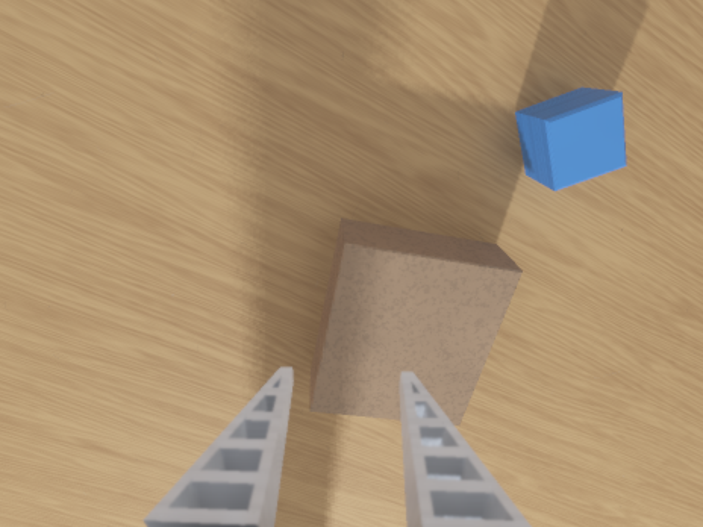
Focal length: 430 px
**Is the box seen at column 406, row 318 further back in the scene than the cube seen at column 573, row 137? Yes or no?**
yes

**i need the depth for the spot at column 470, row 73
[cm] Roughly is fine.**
Its depth is about 20 cm.

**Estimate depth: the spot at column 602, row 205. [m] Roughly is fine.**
Its depth is about 0.24 m.

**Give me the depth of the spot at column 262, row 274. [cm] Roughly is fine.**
Roughly 24 cm from the viewpoint.

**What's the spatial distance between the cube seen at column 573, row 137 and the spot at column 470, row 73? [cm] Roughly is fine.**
Roughly 6 cm.

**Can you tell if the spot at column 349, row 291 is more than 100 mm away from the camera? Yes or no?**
yes

